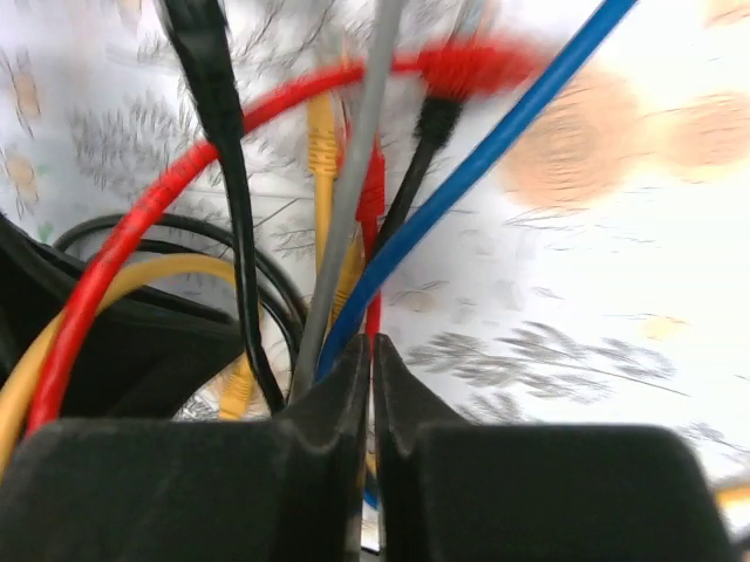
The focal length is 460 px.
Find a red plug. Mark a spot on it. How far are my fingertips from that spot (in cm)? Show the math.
Where the fingertips would meet: at (371, 345), depth ≈ 14.9 cm
Red plug: at (477, 67), depth ≈ 13.1 cm
Ahead = object depth − fingertip depth = 13.1 − 14.9 = -1.8 cm
Right of the fingertips ≈ 3.1 cm
Down from the fingertips ≈ -8.2 cm
Straight-line distance = √(ahead² + right² + down²) = √((-1.8)² + 3.1² + (-8.2)²) = 8.9 cm
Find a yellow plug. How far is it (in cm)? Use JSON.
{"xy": [321, 117], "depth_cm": 15.0}
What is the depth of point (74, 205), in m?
0.19
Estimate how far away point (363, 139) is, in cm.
14.7
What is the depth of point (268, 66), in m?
0.15
